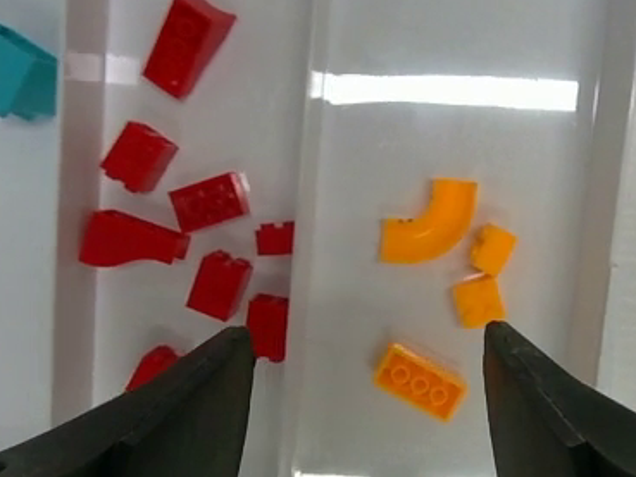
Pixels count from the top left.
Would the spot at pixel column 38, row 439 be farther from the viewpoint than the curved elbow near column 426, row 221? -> no
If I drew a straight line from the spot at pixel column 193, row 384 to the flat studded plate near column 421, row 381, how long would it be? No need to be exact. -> 155 mm
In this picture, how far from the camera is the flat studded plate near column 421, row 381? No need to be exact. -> 249 mm
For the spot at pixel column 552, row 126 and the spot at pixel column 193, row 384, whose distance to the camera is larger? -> the spot at pixel column 552, row 126
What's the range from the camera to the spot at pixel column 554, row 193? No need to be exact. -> 242 mm
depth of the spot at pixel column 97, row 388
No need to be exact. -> 271 mm
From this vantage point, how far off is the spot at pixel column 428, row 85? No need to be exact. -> 243 mm
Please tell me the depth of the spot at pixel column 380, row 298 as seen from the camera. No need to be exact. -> 253 mm
